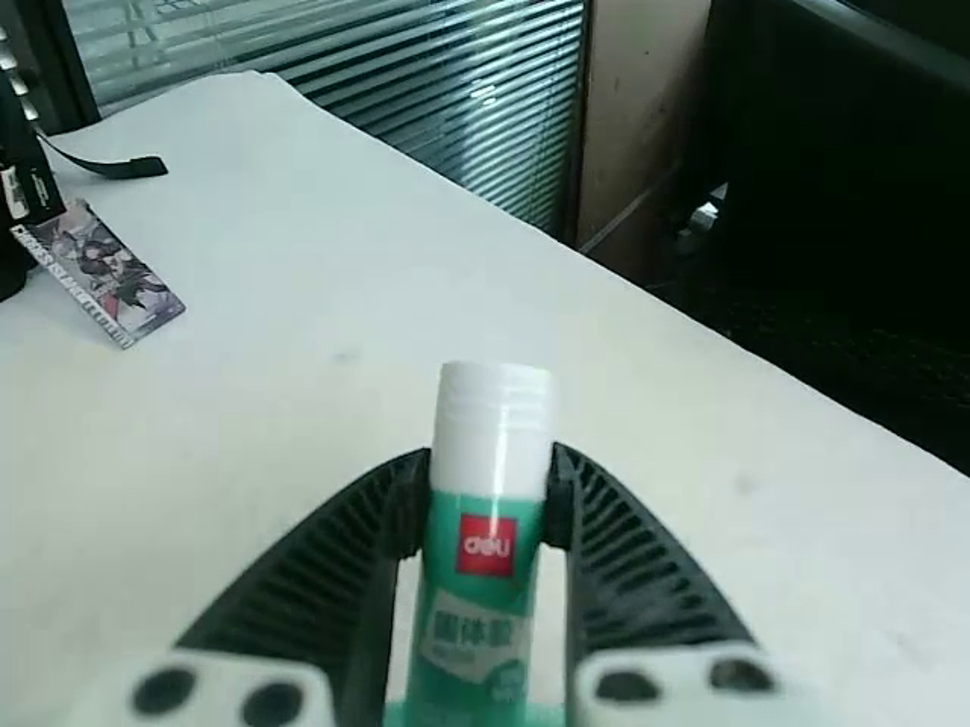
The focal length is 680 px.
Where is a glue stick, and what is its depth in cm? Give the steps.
Position in the image: (481, 582)
Opposite edges: (424, 541), (537, 553)
Size in pixels = sqrt((537 - 424)^2 + (553 - 541)^2) = 114 px
Actual size ≈ 2.1 cm
Distance from the camera = focal length * actual size / size in pixels = 680 * 2.1 / 114 = 12.5 cm
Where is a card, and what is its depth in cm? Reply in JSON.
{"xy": [100, 274], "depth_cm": 41.9}
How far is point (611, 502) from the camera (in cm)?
11.9
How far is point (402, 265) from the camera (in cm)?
51.0
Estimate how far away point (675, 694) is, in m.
0.074
